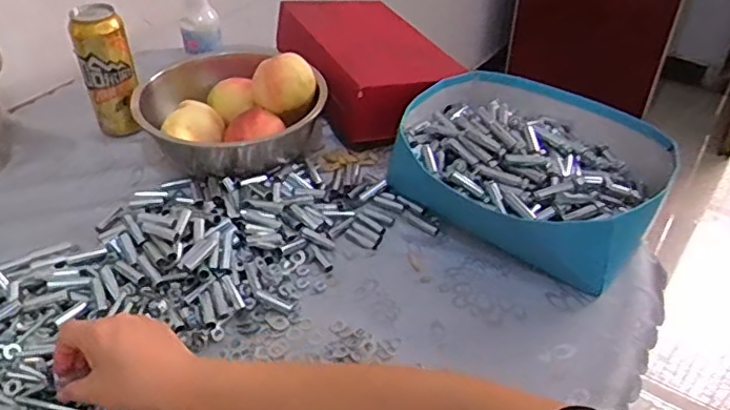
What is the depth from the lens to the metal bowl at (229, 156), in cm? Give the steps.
Edges: (136, 121), (324, 78)
True span parallel to the image plane ≈ 24.6 cm
Span in the image = √((324 - 136)² + (121 - 78)²) = 193 px
Focal length ≈ 600 px
Distance = focal length · true span / span in the image = 600 · 24.6 / 193 = 76.5 cm
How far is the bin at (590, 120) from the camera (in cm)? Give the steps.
Edges: (408, 105), (647, 230)
True span parallel to the image plane ≈ 32.4 cm
Span in the image = √((647 - 408)² + (230 - 105)²) = 270 px
Distance = focal length · true span / span in the image = 600 · 32.4 / 270 = 72.0 cm
